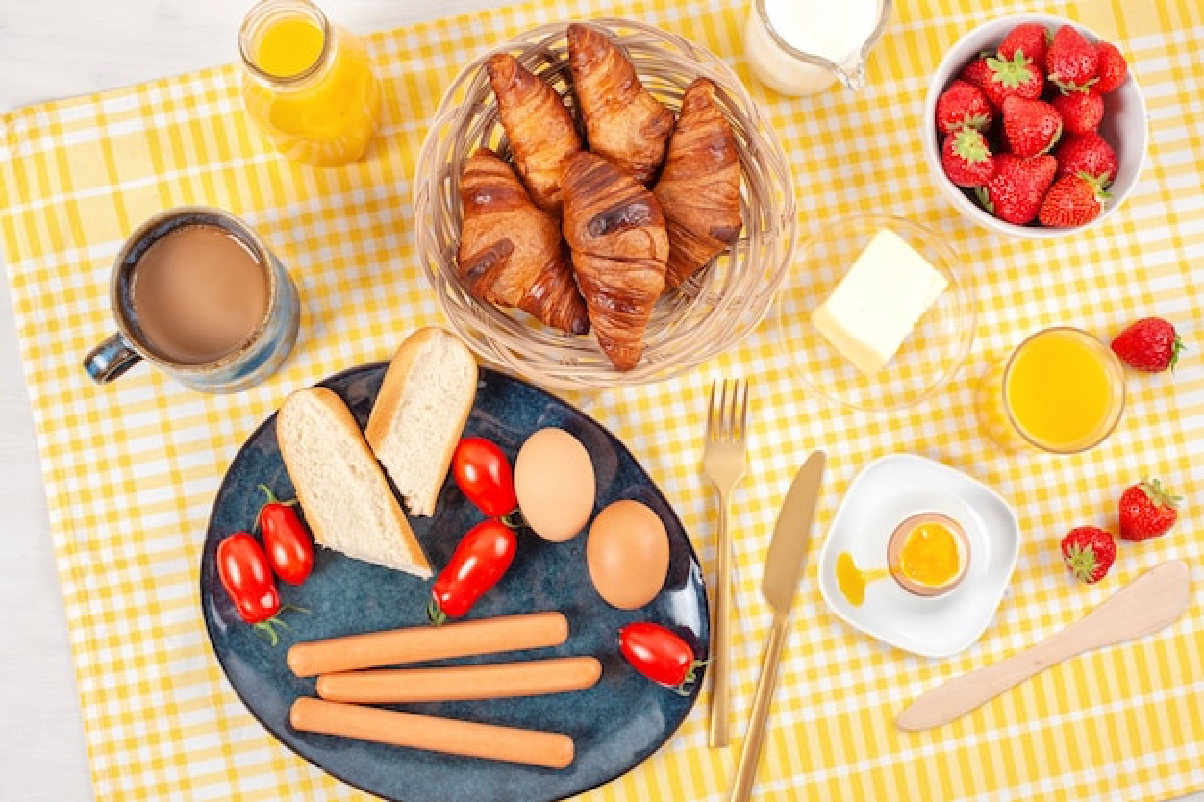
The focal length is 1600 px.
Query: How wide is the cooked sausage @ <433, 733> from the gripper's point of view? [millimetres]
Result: 18
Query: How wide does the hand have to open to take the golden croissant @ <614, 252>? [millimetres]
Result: 44
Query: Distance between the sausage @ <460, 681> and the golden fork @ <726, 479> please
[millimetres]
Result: 176
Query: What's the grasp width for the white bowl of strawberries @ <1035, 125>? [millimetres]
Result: 116
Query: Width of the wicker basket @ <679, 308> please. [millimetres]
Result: 190
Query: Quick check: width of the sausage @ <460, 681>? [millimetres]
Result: 17
